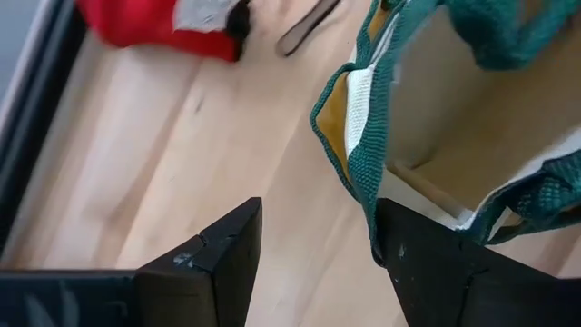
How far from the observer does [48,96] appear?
0.752 feet

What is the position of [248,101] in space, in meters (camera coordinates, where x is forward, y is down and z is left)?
(0.225, -0.049, 0.034)

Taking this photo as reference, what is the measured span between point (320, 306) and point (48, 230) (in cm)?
23.5

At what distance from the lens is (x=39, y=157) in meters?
0.240

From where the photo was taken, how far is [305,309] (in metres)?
0.233

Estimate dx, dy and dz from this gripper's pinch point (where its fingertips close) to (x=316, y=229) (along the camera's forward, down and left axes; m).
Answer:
(0.119, 0.030, -0.009)

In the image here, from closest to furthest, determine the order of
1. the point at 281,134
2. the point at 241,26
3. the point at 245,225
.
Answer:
the point at 245,225 → the point at 241,26 → the point at 281,134

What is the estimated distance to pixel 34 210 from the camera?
0.243 meters

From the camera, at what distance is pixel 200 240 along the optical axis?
0.073 metres

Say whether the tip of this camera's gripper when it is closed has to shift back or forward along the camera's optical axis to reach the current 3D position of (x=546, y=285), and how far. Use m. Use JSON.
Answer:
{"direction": "back", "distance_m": 0.068}

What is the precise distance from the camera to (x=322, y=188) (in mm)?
226

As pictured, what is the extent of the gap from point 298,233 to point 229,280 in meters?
0.163

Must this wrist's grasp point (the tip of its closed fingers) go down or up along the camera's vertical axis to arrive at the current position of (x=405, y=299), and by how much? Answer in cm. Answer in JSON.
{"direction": "down", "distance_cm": 1.9}

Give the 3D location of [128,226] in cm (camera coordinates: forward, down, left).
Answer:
(23.9, 5.0, 13.4)

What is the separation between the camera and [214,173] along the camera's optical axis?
231 millimetres

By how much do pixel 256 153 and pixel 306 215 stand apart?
0.202 feet

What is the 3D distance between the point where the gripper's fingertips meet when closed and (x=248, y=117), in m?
0.136

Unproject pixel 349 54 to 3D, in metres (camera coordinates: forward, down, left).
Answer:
(0.217, -0.083, -0.042)

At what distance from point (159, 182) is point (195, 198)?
3.2 centimetres

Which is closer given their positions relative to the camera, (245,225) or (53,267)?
(245,225)

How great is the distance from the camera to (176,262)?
62 mm

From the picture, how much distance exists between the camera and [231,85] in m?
0.225

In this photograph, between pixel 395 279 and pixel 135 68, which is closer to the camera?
pixel 395 279

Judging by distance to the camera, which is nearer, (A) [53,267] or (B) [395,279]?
(B) [395,279]

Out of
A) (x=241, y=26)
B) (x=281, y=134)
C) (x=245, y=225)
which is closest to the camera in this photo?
(x=245, y=225)

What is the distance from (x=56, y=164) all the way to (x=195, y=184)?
0.119 m

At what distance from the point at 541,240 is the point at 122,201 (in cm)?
32.6
